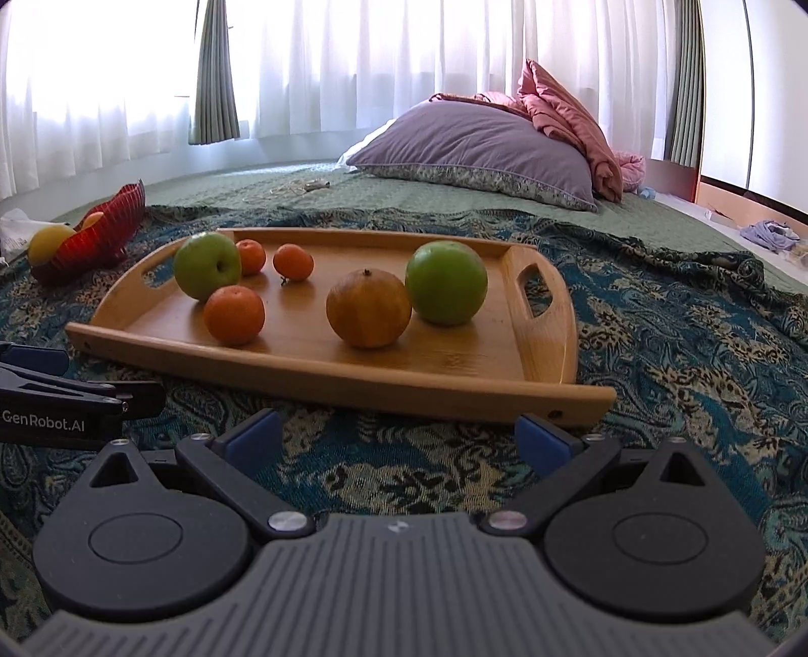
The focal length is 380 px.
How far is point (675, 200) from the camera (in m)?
1.21
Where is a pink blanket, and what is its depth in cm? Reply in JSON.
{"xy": [545, 103], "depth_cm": 92.6}
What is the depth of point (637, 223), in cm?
68.1
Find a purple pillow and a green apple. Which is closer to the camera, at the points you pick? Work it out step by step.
Purple pillow: pixel (444, 142), depth ≈ 88.9 cm
Green apple: pixel (447, 277), depth ≈ 23.9 cm
Depths: 23.9 < 88.9
Closer to the camera: green apple
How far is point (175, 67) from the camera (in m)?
1.18
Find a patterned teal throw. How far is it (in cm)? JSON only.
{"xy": [702, 352], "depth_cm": 23.6}
